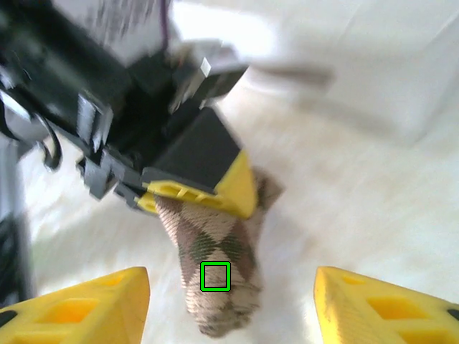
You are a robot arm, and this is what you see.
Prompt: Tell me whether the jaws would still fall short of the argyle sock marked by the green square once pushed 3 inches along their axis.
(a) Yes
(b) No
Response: (b) No

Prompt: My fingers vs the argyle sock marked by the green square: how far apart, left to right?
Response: Left by 0.3 inches.

